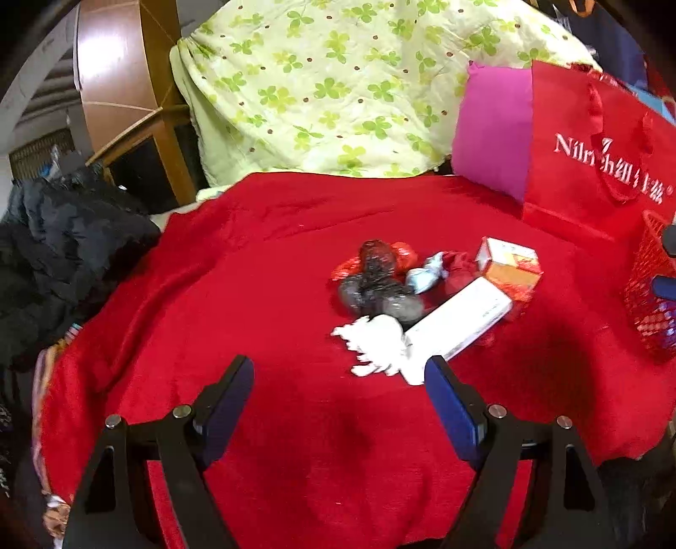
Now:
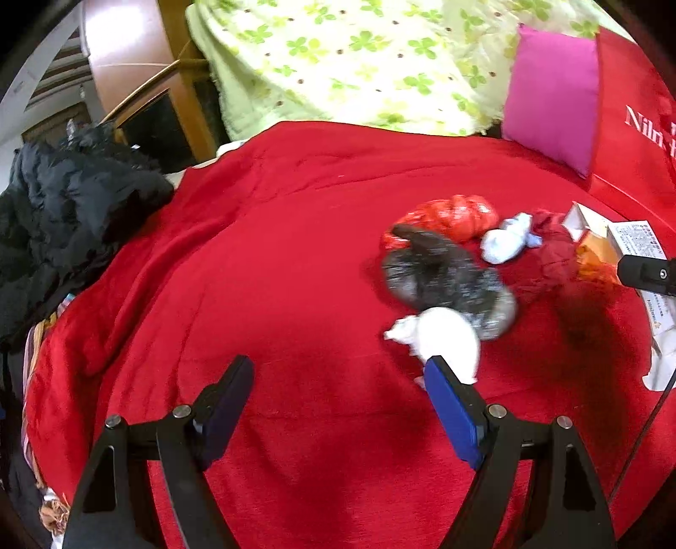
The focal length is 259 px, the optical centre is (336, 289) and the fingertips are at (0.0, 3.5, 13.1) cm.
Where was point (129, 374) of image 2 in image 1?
[133, 390]
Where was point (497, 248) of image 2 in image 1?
[415, 282]
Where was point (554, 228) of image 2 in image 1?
[457, 265]
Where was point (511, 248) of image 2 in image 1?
[426, 282]
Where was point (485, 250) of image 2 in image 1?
[406, 284]
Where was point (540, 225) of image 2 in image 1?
[447, 263]
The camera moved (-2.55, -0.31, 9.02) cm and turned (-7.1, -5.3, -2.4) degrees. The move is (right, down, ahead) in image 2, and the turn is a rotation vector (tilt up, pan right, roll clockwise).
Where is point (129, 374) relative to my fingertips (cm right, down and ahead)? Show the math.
Same point in image 1: (133, 390)
Lens distortion: too large to triangulate
Depth ≈ 21.4 cm
Right of the camera ≈ -23.8 cm
Down from the camera ≈ 9.8 cm
From the fingertips = (right, down, depth) - fingertips = (-23.8, 9.8, 21.4) - (0.0, 3.5, 13.1) = (-23.8, 6.3, 8.3) cm
Is that point where the fingertips would close? no
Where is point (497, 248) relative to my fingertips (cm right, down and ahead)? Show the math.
Same point in image 1: (415, 282)
Lens distortion: too large to triangulate
Depth ≈ 20.0 cm
Right of the camera ≈ 14.6 cm
Down from the camera ≈ -3.7 cm
From the fingertips = (right, down, depth) - fingertips = (14.6, -3.7, 20.0) - (0.0, 3.5, 13.1) = (14.6, -7.2, 6.9) cm
Is that point where the fingertips would close? no
